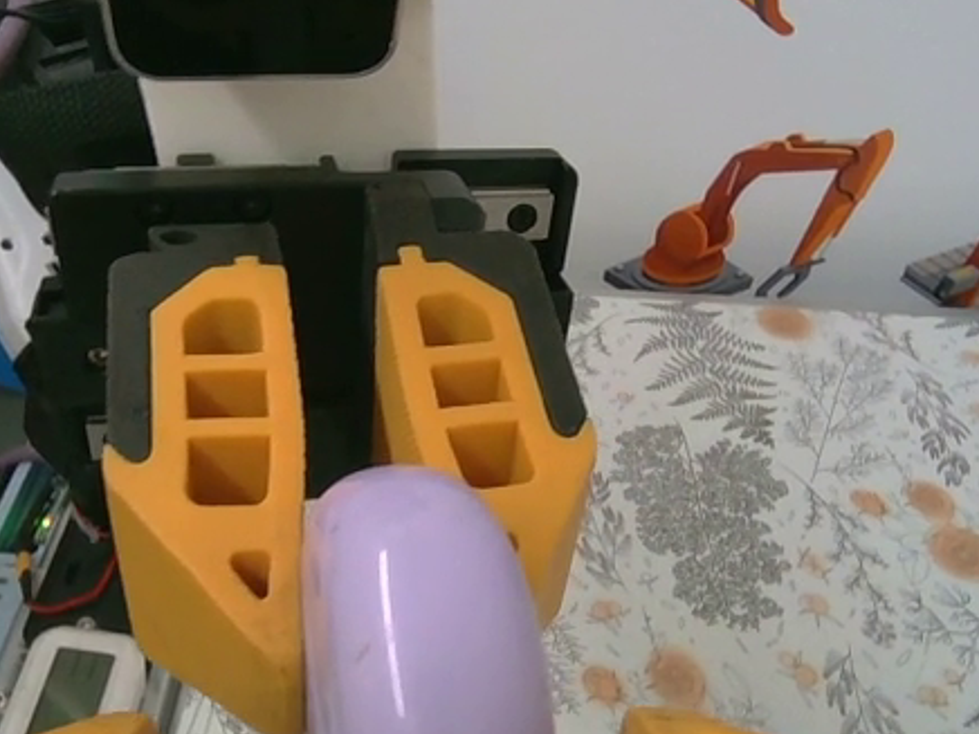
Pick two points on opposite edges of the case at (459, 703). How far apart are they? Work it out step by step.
True size ≈ 2.6 cm
Edge pixels: (306, 717), (552, 696)
Size in pixels = √((552 - 306)² + (717 - 696)²) = 247 px
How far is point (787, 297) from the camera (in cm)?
76.4
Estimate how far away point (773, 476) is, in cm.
55.4
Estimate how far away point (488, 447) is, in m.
0.121
